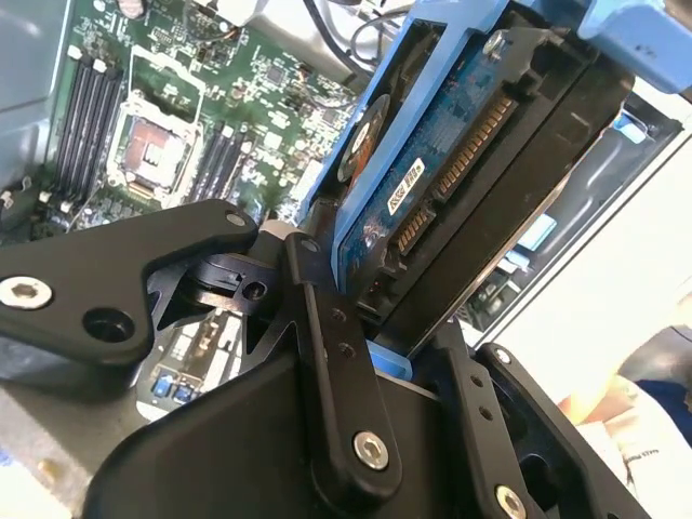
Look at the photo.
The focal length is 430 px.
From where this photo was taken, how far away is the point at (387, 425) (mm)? 72 millimeters
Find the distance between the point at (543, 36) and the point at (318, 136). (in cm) 34.6 centimeters
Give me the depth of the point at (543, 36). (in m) 0.082 meters
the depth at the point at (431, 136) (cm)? 11.0 centimeters
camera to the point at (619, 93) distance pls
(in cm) 8.1 centimeters
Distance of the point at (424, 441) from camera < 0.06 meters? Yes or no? no
